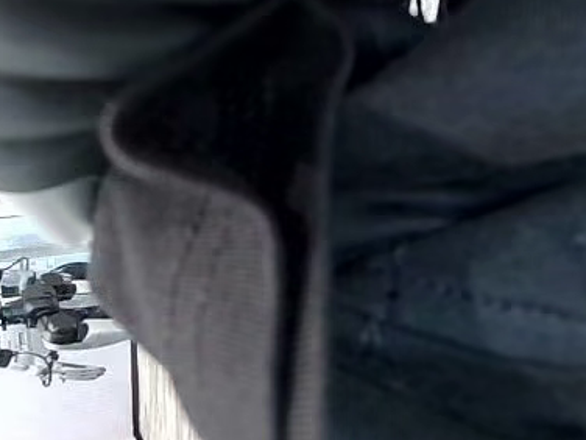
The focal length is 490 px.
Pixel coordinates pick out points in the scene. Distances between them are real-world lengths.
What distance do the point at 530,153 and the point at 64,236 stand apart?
100 mm

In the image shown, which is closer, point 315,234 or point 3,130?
point 315,234

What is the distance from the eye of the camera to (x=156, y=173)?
6.5cm

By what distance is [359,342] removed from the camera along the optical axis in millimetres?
65

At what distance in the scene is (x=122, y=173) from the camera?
0.257ft

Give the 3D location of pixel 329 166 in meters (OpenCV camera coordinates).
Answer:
(0.005, -0.007, 0.062)

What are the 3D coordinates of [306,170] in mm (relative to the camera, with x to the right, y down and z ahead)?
(2, -6, 59)

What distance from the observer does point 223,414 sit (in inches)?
2.54

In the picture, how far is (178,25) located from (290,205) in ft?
0.105

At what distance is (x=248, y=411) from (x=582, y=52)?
0.278ft

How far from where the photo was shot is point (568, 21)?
90 mm

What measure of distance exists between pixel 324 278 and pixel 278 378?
1.6 centimetres

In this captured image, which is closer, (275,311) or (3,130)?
(275,311)

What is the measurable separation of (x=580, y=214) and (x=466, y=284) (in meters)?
0.025

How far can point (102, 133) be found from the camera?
0.074m

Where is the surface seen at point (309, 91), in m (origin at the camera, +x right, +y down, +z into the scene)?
(0.003, -0.018, 0.069)

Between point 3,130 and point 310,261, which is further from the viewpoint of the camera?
point 3,130

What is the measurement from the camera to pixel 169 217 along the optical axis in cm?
6.9

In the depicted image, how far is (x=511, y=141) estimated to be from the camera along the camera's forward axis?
0.252 ft

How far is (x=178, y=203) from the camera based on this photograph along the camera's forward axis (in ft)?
0.218
